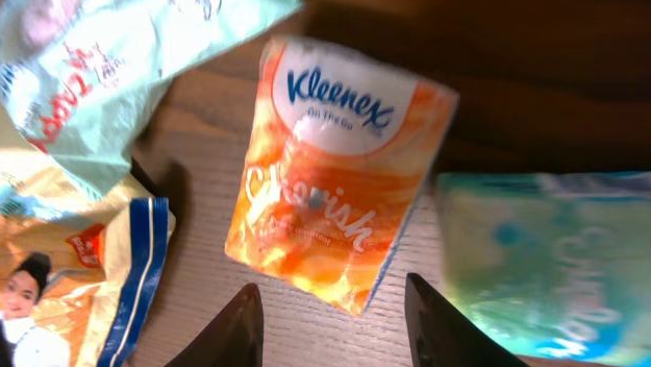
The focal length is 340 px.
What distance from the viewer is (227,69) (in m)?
0.123

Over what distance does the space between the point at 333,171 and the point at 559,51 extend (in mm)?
74

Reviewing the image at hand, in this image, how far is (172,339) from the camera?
0.177m

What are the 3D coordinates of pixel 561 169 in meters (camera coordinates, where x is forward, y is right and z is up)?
(0.105, 0.074, 0.004)

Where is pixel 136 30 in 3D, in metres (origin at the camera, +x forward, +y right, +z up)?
(0.095, -0.054, 0.043)

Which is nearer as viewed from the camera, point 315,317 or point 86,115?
point 86,115

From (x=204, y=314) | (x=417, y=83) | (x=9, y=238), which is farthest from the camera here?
(x=204, y=314)

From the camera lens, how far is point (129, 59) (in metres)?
0.101

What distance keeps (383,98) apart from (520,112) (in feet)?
0.162

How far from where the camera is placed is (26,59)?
0.099m

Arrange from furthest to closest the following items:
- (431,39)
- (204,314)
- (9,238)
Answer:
(204,314)
(9,238)
(431,39)

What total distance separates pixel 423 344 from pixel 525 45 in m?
0.088

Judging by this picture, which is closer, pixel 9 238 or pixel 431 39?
pixel 431 39

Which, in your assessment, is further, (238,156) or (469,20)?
(238,156)

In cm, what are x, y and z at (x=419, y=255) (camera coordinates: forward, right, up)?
(12.6, 3.5, -2.7)

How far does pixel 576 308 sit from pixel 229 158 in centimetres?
12.1

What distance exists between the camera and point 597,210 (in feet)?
0.267

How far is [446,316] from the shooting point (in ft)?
0.223

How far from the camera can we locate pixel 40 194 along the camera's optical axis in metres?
0.132

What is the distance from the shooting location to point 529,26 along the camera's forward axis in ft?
0.316

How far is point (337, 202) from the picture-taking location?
0.313ft

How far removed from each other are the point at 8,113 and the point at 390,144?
4.70 inches
